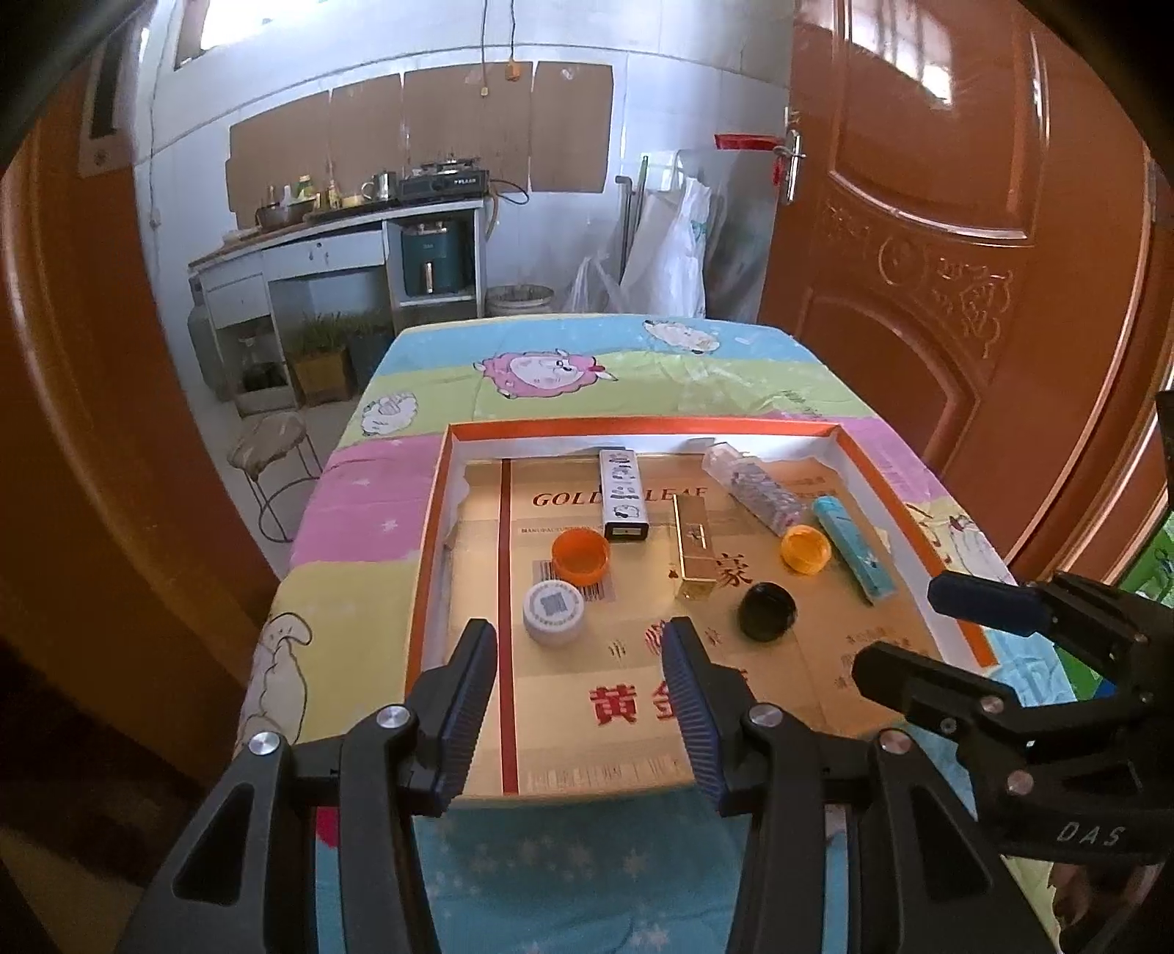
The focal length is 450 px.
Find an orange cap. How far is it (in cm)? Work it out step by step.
Location: (580, 551)
Edges: (552, 556), (608, 556)
Span in the image = 608 − 552 = 56 px
True span ≈ 2.9 cm
Depth = focal length × true span / span in the image = 450 × 2.9 / 56 = 23.3 cm
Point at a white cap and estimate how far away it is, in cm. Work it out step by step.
Location: (552, 607)
Edges: (553, 579), (553, 646)
Span in the image = 646 − 579 = 67 px
True span ≈ 3.2 cm
Depth = focal length × true span / span in the image = 450 × 3.2 / 67 = 21.5 cm
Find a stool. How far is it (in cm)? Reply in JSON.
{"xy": [266, 439], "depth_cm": 97.3}
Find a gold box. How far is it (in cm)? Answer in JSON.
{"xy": [690, 521], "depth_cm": 24.0}
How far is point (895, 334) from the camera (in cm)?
59.0
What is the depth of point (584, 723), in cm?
18.0
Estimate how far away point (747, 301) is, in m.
1.378
